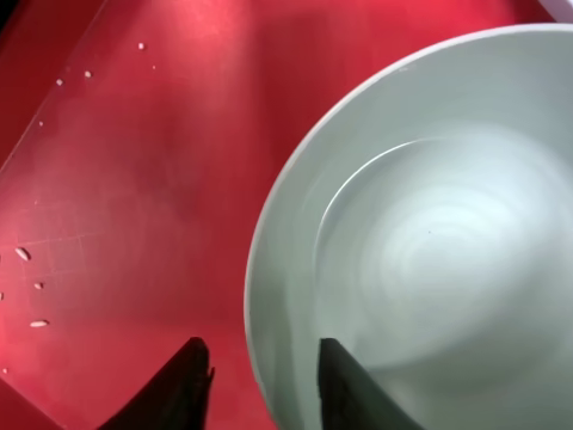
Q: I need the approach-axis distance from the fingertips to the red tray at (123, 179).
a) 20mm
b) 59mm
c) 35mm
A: b
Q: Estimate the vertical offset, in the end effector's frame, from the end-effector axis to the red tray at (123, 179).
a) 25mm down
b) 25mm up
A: b
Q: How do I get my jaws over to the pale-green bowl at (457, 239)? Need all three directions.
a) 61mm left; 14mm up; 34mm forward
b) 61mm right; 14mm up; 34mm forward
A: b
